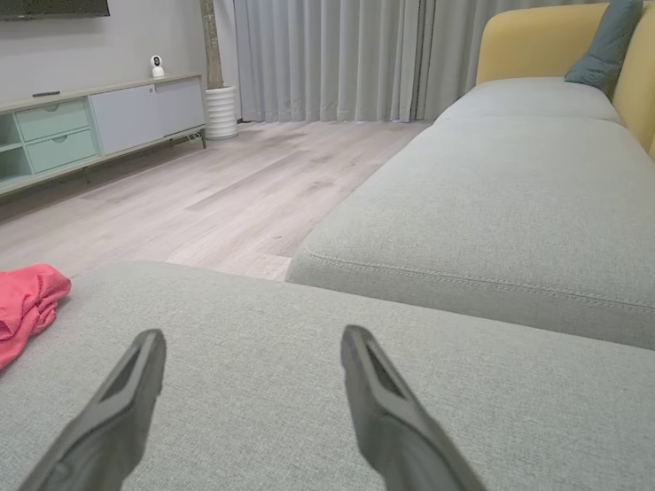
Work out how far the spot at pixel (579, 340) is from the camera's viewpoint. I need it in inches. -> 16.3
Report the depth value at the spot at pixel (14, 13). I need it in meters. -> 2.101
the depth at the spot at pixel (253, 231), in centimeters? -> 168.5
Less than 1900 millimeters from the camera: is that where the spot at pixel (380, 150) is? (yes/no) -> no
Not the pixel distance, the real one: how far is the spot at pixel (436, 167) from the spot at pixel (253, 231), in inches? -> 35.1
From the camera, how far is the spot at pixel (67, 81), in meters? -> 2.517
